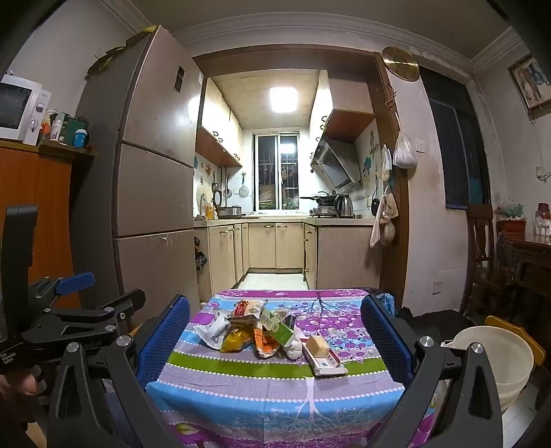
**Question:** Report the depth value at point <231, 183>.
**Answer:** roughly 3.42 metres

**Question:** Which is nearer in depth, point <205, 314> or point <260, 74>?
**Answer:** point <205, 314>

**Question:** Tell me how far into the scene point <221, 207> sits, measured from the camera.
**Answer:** roughly 2.96 metres

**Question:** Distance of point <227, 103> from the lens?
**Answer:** roughly 2.37 metres

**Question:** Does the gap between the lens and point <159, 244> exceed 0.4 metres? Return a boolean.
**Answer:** true

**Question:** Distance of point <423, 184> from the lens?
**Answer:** roughly 1.14 metres

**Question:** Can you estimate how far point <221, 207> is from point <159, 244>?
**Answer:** roughly 2.19 metres

